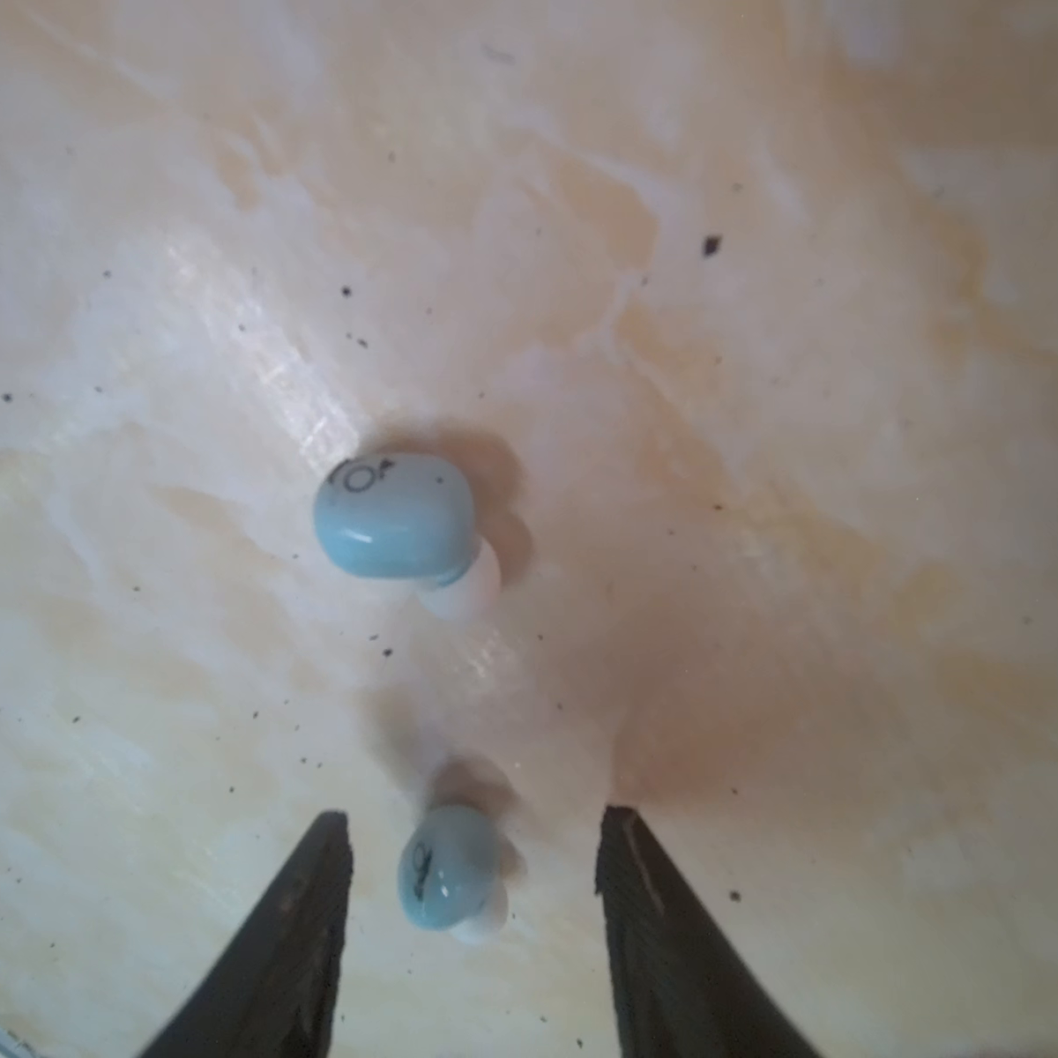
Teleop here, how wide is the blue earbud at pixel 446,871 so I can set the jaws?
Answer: 2 cm
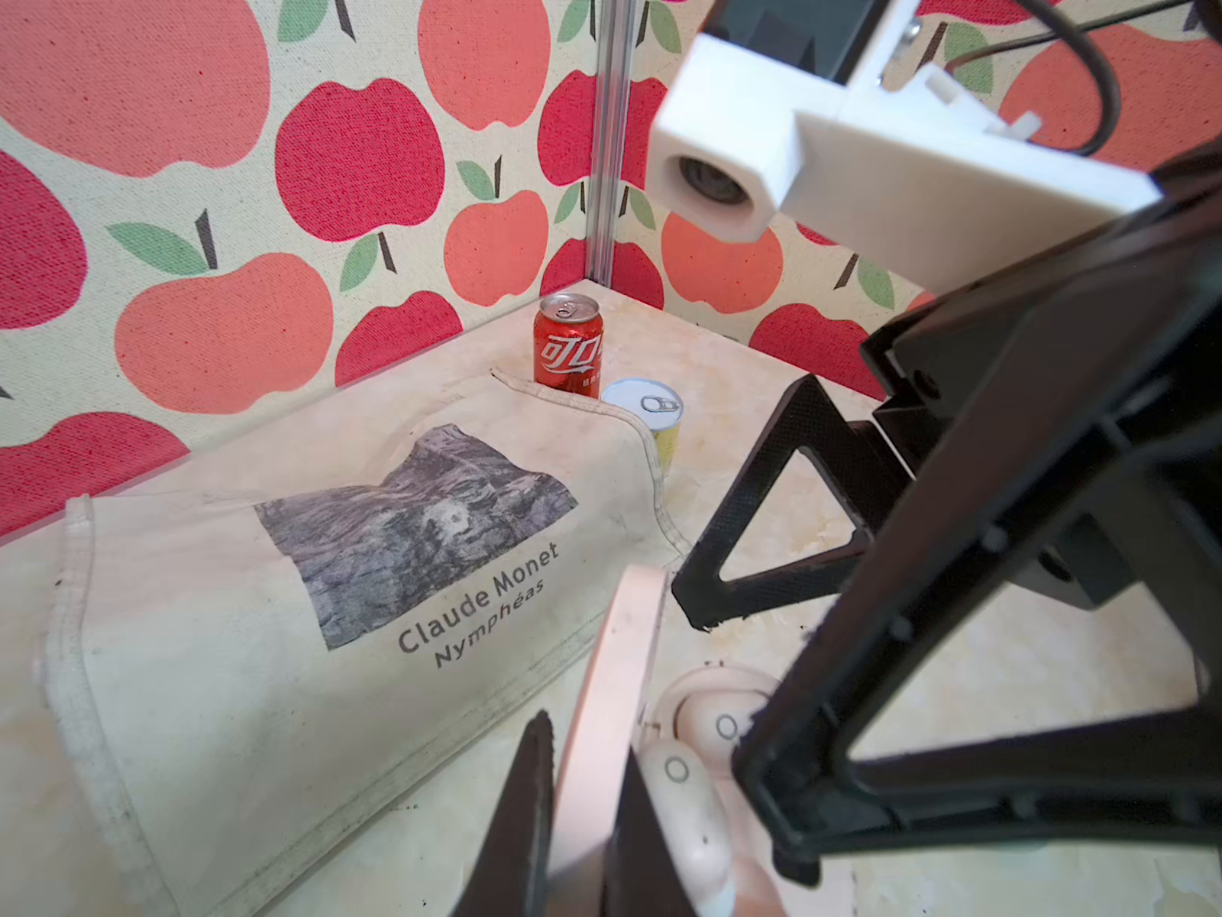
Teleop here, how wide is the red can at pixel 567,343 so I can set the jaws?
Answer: 6 cm
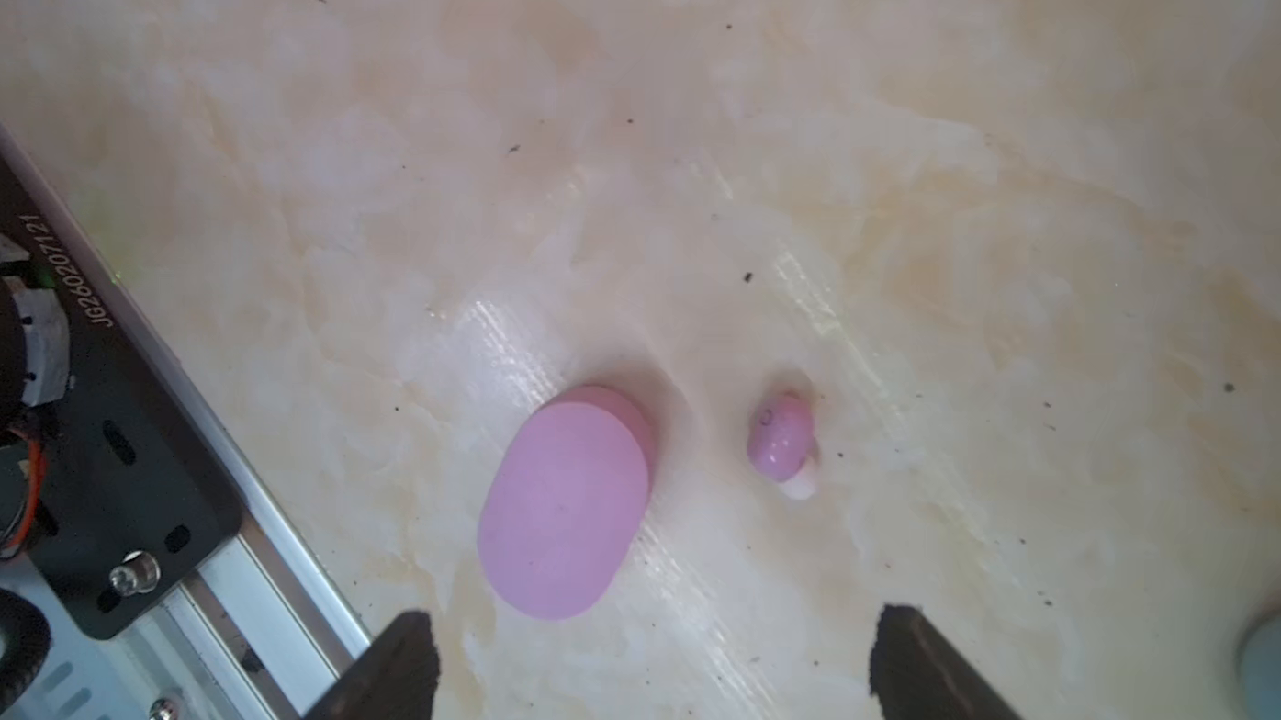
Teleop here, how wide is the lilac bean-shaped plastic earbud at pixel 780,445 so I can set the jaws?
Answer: 2 cm
